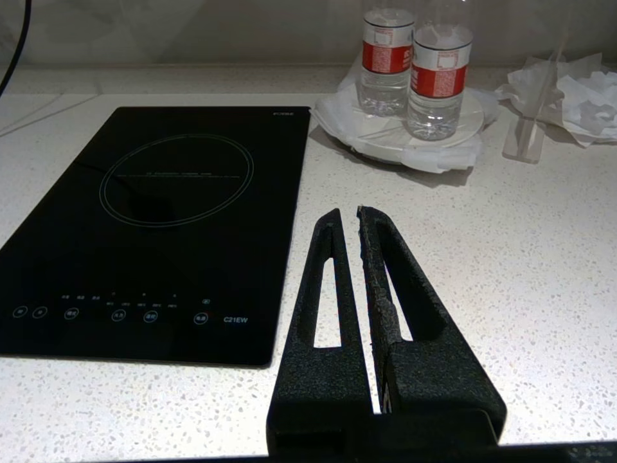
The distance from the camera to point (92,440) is 0.312 meters.
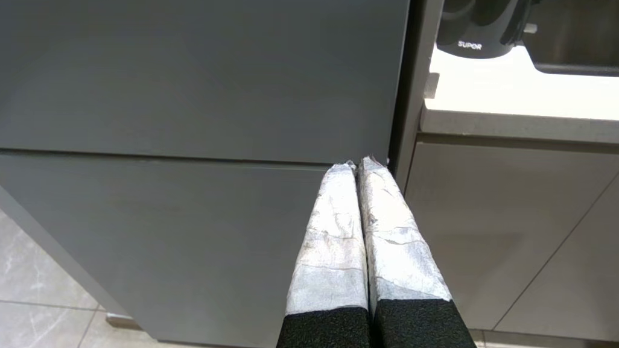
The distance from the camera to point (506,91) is 0.547 meters.
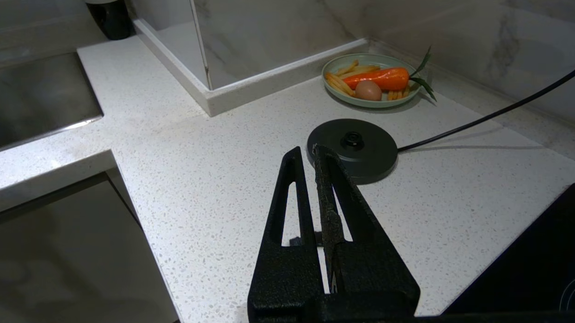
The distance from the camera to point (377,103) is 0.535 meters.
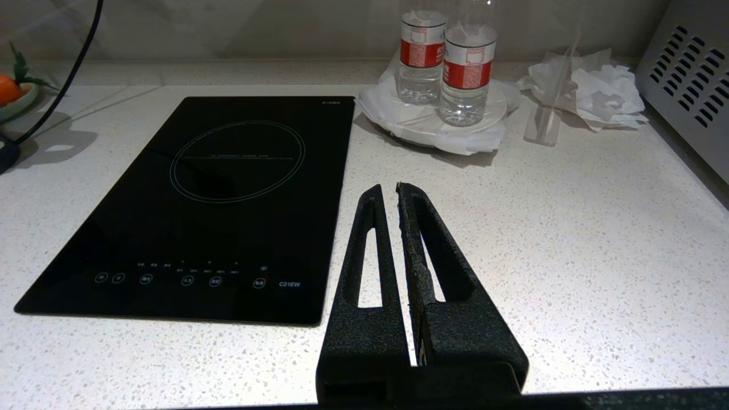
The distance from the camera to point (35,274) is 0.401 meters.
